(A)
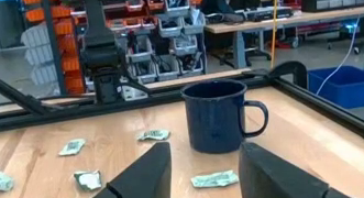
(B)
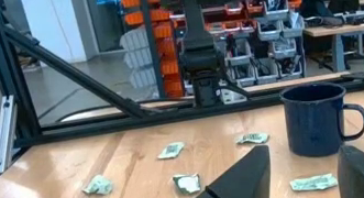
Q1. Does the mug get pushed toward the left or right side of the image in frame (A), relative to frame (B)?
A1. Left

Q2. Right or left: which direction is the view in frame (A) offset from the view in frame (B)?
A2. Right

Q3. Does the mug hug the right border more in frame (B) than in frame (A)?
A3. Yes

